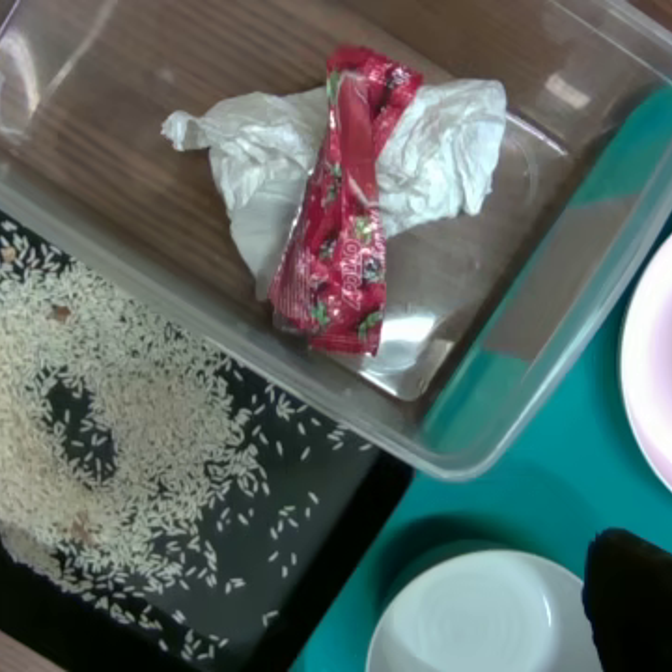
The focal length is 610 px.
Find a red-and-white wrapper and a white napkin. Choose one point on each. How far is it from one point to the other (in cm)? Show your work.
Red-and-white wrapper: at (344, 208), depth: about 25.9 cm
White napkin: at (243, 178), depth: about 26.9 cm
Offset in the image plane: about 4.7 cm
Depth offset = 26.9 - 25.9 = 1.0 cm
Total distance = sqrt(offset in the image plane^2 + depth offset^2) = sqrt(4.7^2 + 1.0^2) = 4.8 cm
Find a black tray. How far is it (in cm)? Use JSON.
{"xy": [325, 562], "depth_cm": 32.3}
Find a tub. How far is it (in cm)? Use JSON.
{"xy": [540, 280], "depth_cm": 27.9}
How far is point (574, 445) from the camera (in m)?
0.322
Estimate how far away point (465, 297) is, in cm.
32.2
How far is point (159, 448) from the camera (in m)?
0.321
